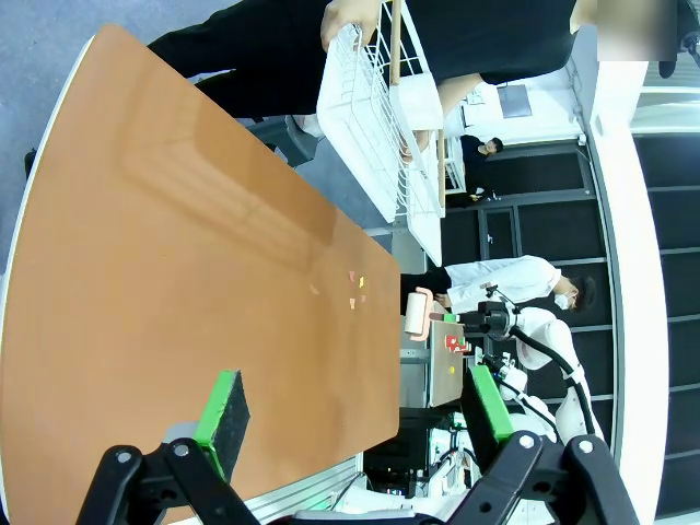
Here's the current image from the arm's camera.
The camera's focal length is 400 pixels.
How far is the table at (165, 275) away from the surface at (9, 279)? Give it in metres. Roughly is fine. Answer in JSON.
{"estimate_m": 0.2}
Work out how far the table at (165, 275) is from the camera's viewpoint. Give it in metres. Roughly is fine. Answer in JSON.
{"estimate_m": 0.4}
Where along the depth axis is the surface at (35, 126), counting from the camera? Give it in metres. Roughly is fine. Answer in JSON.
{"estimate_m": 0.9}
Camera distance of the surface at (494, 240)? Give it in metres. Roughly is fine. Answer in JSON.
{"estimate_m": 3.6}
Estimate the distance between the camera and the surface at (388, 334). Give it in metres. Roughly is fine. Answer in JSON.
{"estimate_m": 1.2}
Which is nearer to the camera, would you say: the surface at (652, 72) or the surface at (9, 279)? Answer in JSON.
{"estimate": "surface at (9, 279)"}
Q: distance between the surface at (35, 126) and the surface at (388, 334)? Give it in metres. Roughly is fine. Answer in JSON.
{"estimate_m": 1.3}
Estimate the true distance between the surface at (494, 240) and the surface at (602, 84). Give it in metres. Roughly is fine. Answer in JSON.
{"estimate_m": 1.8}
